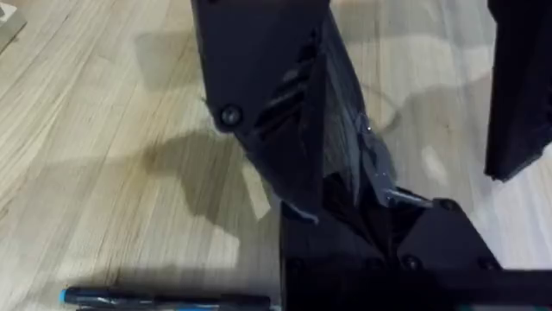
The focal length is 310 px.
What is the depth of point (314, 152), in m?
0.123
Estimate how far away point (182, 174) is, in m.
0.245
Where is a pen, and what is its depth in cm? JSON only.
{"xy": [164, 297], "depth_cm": 20.2}
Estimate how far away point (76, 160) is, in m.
0.233
